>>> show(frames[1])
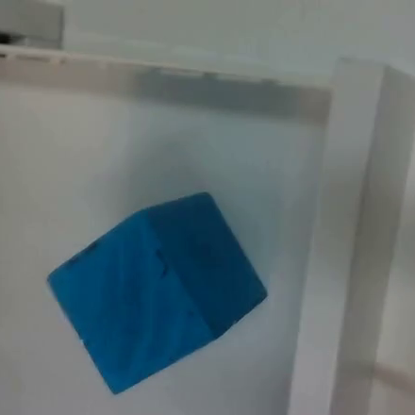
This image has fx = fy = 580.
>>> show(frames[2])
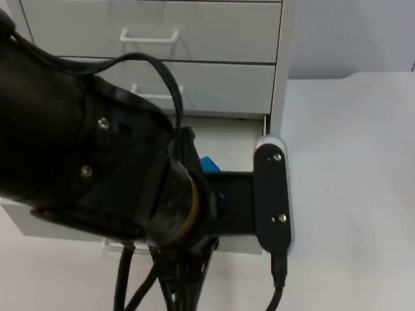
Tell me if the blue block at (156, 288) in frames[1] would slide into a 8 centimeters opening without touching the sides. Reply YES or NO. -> YES.
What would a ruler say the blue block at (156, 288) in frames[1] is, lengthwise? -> 7.2 centimeters.
